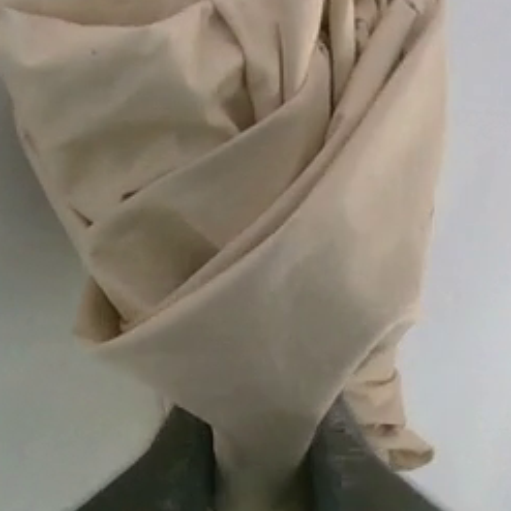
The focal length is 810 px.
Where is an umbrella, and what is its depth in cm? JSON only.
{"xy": [224, 123], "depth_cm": 10.6}
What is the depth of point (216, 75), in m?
0.103
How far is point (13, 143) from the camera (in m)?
0.116
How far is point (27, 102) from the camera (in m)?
0.104
